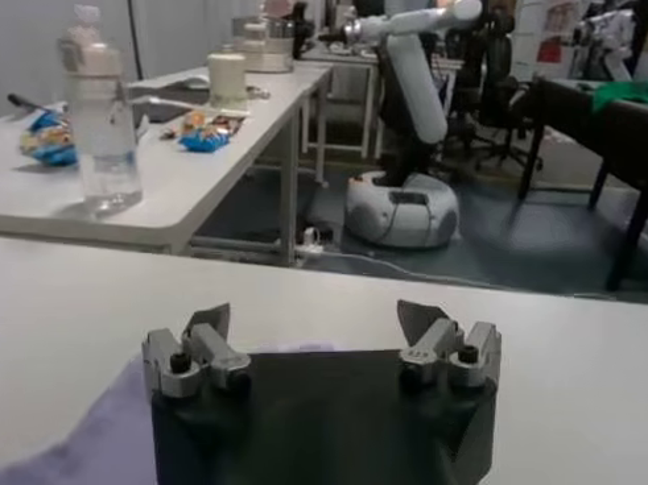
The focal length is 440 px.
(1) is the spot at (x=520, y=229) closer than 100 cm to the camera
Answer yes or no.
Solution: No.
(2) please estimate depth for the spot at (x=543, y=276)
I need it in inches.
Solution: 81.4 in.
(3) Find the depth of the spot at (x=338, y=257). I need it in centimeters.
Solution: 216.0 cm.
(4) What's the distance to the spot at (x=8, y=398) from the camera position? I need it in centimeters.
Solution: 28.0 cm.
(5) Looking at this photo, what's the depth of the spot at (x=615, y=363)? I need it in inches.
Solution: 13.3 in.
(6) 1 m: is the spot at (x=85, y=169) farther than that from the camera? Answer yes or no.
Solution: No.
